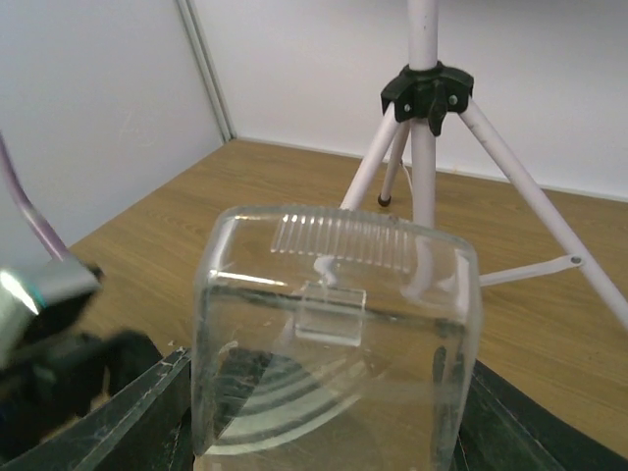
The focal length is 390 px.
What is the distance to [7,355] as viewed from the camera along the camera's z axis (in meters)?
0.193

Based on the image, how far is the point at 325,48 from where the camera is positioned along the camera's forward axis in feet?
2.148

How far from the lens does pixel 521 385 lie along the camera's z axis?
0.345m

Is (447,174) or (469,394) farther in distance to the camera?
(447,174)

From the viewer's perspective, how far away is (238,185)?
72.2 centimetres

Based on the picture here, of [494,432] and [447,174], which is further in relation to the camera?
[447,174]

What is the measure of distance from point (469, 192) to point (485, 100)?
13.4 cm

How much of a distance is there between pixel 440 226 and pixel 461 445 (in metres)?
0.477

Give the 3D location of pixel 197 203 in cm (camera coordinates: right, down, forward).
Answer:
(-21.5, -6.1, 70.0)

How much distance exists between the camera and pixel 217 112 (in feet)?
2.951

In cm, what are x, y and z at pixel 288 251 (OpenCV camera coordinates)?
(-0.5, 0.3, 6.7)

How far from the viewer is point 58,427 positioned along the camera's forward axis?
23.0cm

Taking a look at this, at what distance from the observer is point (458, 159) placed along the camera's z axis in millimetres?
633

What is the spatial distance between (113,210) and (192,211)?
19.7cm

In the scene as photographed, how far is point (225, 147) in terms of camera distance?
0.872 m

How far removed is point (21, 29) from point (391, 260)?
757mm

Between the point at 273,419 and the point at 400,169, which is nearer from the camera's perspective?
the point at 273,419
